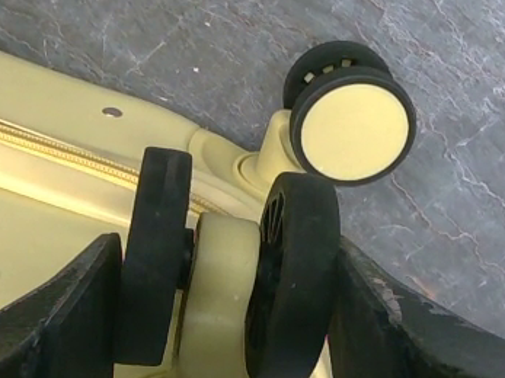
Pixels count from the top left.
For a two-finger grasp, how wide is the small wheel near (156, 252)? About 13 millimetres.
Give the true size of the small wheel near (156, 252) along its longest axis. About 51 millimetres.
